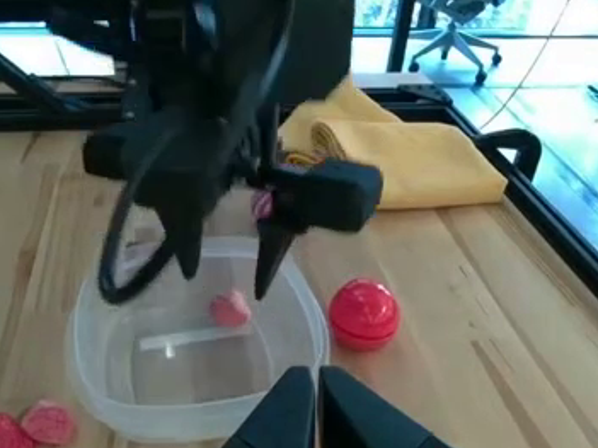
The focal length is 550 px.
Turned upside down, would this picture show the fruit at (46,421) on the gripper's right?
(A) yes (B) no
Answer:
(A) yes
Which way should the fruit at (46,421) slide to reach the nearer side edge of the photo, right or left?
(A) right (B) left
Answer:
(B) left
